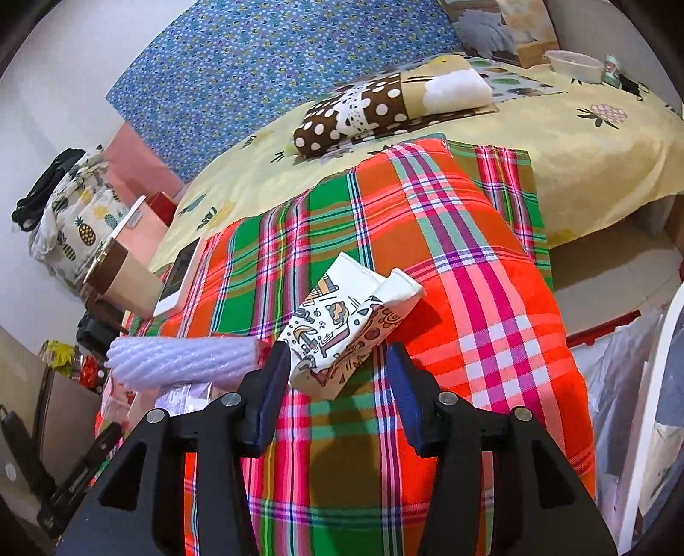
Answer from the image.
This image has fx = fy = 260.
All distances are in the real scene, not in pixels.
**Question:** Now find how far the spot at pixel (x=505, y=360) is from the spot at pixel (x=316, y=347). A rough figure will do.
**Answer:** ~10 centimetres

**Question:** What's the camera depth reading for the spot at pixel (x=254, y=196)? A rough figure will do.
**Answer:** That's 62 centimetres.

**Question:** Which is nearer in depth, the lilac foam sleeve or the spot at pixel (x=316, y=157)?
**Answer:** Closer: the lilac foam sleeve

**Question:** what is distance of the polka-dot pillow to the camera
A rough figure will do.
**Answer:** It's about 48 centimetres away.

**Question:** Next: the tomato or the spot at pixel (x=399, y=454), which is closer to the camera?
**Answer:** I don't see the tomato anywhere in the frame.

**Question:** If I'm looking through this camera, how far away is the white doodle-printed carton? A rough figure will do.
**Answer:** 12 centimetres or so.

